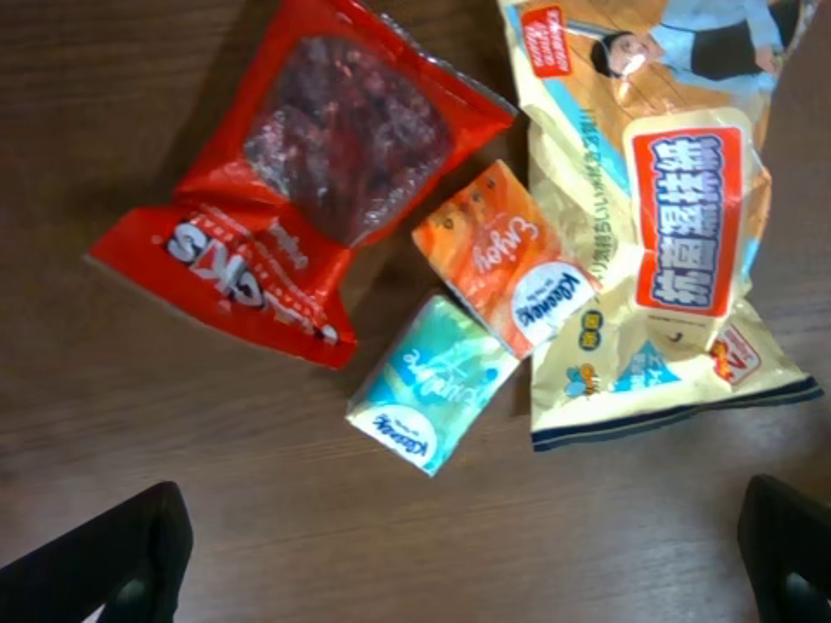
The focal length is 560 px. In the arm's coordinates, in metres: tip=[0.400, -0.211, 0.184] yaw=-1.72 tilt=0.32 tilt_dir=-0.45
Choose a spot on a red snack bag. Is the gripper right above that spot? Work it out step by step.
Red snack bag: pixel (357, 120)
Spot straight below the gripper: (432, 331)
Offset right in the image: about -0.032 m
Offset up in the image: about 0.090 m
Image right, in the arm's axes = (cos(yaw), sin(yaw)) = (cos(-1.72), sin(-1.72)) = (-0.149, -0.989)
Image up, in the arm's axes = (-sin(yaw), cos(yaw)) = (0.989, -0.149)
Move = offset right * image right + offset up * image up = -0.032 * (-0.149, -0.989) + 0.090 * (0.989, -0.149) = (0.094, 0.018) m
New position = tip + move = (0.400, -0.211) + (0.094, 0.018) = (0.494, -0.193) m
Length of the move = sqrt(0.094^2 + 0.018^2) = 0.096 m
Lined up (within 0.02 m)? 0.096 >= 0.02, so no
